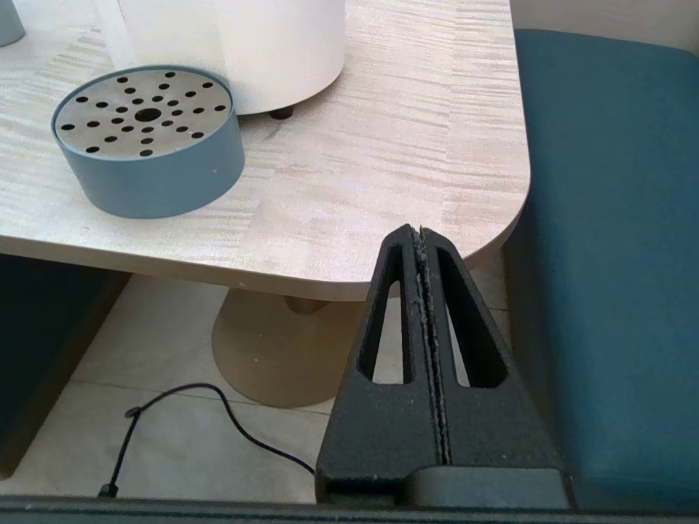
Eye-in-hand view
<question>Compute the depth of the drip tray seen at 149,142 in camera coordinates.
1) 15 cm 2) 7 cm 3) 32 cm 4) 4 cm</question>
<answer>3) 32 cm</answer>
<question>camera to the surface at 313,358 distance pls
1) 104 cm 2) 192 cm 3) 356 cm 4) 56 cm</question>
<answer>1) 104 cm</answer>
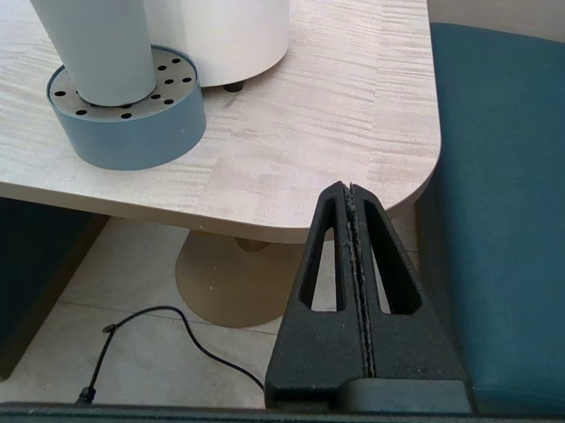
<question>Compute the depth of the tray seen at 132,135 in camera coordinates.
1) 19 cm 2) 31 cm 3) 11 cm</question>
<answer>2) 31 cm</answer>
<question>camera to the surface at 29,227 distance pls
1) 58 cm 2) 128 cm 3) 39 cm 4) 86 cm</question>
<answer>4) 86 cm</answer>
